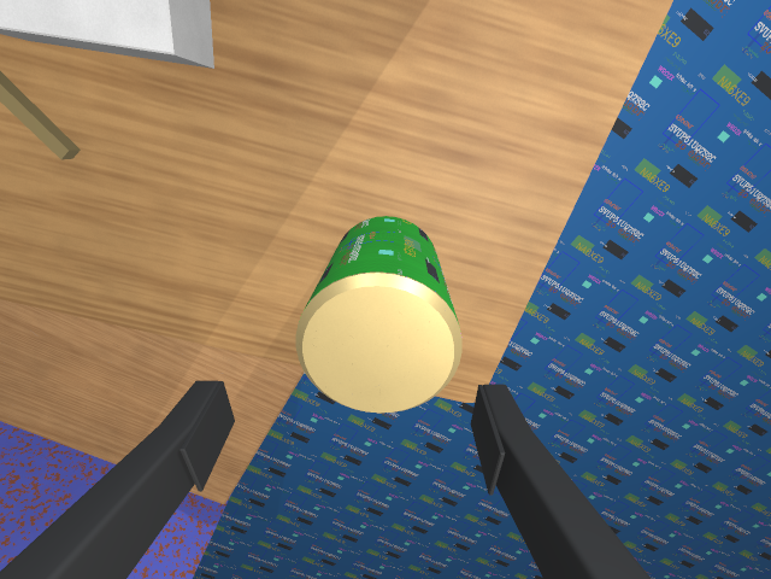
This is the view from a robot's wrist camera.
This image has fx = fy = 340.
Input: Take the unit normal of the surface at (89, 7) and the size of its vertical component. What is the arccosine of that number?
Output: About 0 degrees.
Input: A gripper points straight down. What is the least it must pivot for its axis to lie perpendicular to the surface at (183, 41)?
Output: About 90 degrees.
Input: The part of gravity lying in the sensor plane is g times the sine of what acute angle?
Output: About 25 degrees.
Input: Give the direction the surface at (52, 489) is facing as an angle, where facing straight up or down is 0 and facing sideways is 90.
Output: About 90 degrees.
